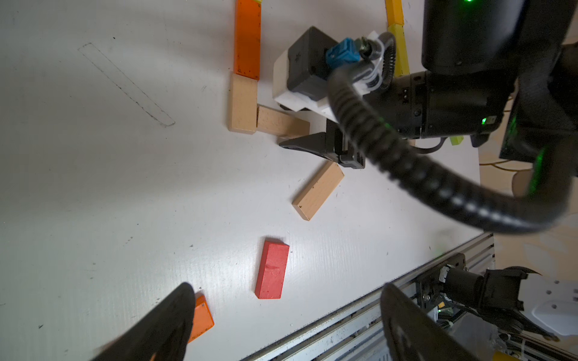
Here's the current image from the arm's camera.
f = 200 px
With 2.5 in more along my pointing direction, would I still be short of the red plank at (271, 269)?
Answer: yes
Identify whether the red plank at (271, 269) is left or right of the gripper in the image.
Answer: left
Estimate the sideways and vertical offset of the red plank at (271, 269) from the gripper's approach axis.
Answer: 0.7 in left, 4.3 in down
